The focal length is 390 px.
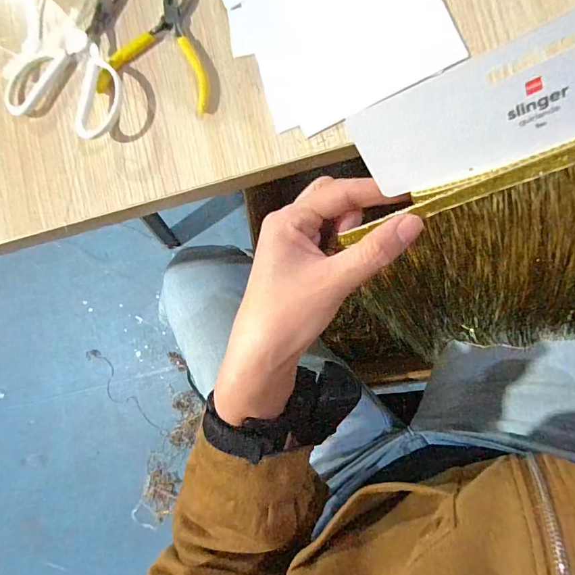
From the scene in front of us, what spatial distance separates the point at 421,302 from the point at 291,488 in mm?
321

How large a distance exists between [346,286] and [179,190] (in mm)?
185

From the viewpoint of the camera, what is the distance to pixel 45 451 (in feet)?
4.002

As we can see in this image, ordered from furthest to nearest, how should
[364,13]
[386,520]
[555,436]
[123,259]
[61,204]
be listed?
[123,259] > [555,436] > [61,204] > [364,13] > [386,520]

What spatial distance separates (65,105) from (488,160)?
0.348 meters

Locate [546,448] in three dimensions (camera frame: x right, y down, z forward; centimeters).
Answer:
(27.1, 16.9, 39.1)

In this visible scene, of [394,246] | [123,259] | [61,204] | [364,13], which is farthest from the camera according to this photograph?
[123,259]

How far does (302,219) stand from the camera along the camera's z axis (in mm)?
230

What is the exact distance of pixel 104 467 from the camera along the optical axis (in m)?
1.232

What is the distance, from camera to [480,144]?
0.624ft

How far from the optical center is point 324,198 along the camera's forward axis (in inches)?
9.15

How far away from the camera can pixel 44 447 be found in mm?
1223

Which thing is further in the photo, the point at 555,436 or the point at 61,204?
the point at 555,436

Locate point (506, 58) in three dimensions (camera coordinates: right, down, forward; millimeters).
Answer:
(91, -95, 162)

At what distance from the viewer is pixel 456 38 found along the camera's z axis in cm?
29.0

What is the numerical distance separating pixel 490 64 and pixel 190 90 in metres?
0.246

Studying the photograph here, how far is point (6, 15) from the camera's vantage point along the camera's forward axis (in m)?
0.379

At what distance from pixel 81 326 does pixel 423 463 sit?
1.084 meters

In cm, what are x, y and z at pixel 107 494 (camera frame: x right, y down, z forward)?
(-56.4, 65.4, 123.7)

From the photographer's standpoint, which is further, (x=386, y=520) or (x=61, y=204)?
(x=61, y=204)

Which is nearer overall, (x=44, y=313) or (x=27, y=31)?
(x=27, y=31)

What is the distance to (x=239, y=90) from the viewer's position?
1.064 feet

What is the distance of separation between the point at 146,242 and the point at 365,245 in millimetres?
1027
